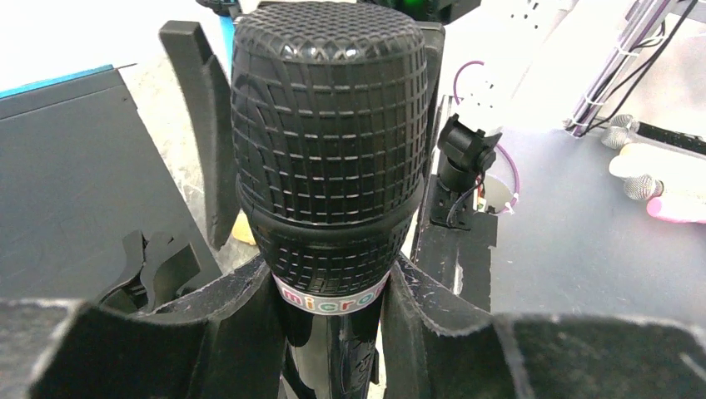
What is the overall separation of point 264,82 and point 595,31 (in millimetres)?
819

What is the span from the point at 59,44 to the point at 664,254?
1125 mm

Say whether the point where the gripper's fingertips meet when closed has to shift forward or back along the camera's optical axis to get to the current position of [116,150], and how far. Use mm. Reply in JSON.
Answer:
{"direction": "forward", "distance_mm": 214}

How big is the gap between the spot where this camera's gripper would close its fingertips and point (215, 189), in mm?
92

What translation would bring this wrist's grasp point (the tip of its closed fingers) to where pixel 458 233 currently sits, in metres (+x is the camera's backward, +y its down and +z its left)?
(-0.442, 0.034, -0.181)

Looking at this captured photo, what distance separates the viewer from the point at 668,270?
0.57m

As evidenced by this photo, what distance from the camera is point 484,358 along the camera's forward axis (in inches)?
1.56

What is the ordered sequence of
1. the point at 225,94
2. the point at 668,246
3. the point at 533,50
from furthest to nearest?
1. the point at 668,246
2. the point at 533,50
3. the point at 225,94

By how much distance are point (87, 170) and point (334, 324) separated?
1.197 feet

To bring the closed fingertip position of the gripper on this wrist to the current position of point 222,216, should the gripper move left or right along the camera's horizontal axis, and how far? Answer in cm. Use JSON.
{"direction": "left", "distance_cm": 6.9}

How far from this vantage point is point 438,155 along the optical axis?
69.8 cm

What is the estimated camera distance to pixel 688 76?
0.69 metres

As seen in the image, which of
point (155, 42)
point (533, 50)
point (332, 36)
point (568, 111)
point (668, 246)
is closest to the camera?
point (332, 36)

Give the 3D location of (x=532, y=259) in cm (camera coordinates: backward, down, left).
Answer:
(-56.7, 9.2, -28.6)

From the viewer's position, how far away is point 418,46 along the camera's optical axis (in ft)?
0.24

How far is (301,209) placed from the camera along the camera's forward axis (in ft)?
0.26

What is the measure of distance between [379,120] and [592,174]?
0.79m

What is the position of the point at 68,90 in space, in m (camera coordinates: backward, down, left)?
(-0.329, -0.104, 0.263)

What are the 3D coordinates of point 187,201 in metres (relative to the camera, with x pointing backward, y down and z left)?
(-0.606, 0.000, 0.278)

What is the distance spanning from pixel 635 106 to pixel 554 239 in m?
0.40

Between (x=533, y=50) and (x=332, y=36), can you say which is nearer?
(x=332, y=36)

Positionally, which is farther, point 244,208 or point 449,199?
point 449,199

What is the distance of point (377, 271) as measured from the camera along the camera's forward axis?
3.81 inches

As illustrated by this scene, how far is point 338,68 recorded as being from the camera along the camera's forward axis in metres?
0.07

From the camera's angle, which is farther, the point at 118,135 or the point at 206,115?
the point at 118,135

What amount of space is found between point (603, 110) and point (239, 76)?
0.89 metres

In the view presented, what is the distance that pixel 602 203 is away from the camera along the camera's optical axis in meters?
0.65
